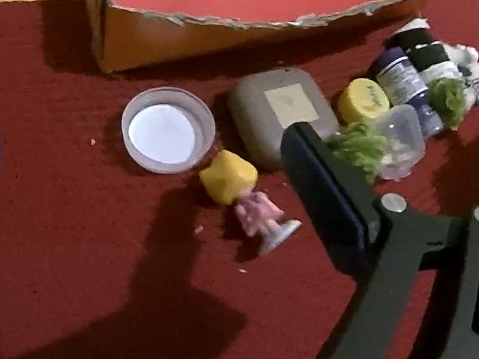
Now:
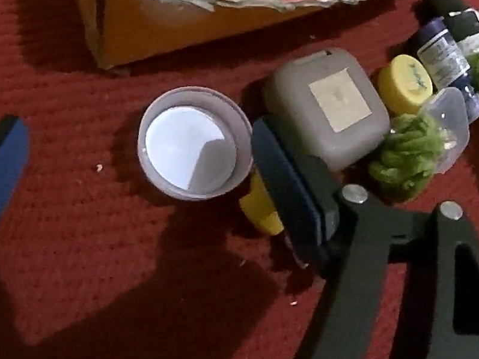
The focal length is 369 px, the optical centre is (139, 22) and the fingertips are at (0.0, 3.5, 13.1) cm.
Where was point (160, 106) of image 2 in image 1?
[144, 101]
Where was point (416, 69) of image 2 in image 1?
[373, 90]
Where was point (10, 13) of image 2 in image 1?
[36, 28]
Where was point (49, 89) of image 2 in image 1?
[60, 85]
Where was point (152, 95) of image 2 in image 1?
[138, 93]
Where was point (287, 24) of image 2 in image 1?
[254, 46]
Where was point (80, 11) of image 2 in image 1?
[91, 30]
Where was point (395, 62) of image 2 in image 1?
[353, 83]
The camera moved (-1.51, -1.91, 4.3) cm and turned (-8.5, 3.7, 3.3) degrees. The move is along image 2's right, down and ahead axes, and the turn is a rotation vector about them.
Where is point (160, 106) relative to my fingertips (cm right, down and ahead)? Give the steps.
Same point in image 1: (144, 101)
Lens distortion: small
Without the rotation = (144, 101) rotated by (8.5, -3.7, -3.3) degrees = (123, 45)
Shift in y = 45 - 106 = -61 px
Pixels from centre = 45 - 22 = 23 px
Depth = (focal length × move down - pixels from centre × move ahead) / shift = (369 × (-1.91) - 23 × 4.3) / (-61) = (-704.79 - 98.9) / (-61) = -803.69 / (-61) = 13.2 cm
Right of the camera = (x - centre x) × depth / focal length = (160 - 139) × 13.2 / 369 = 0.8 cm
Down from the camera = (y - centre y) × depth / focal length = (106 - 22) × 13.2 / 369 = 3.0 cm
From the fingertips = (right, down, depth) - fingertips = (0.8, 3.0, 13.2) - (0.0, 3.5, 13.1) = (0.8, -0.5, 0.1) cm
Between the fingers? yes
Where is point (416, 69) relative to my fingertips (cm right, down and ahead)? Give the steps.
Same point in image 1: (373, 90)
Lens distortion: too large to triangulate
Depth ≈ 14.4 cm
Right of the camera ≈ 13.7 cm
Down from the camera ≈ 2.3 cm
From the fingertips = (right, down, depth) - fingertips = (13.7, 2.3, 14.4) - (0.0, 3.5, 13.1) = (13.7, -1.2, 1.3) cm
Between the fingers? no
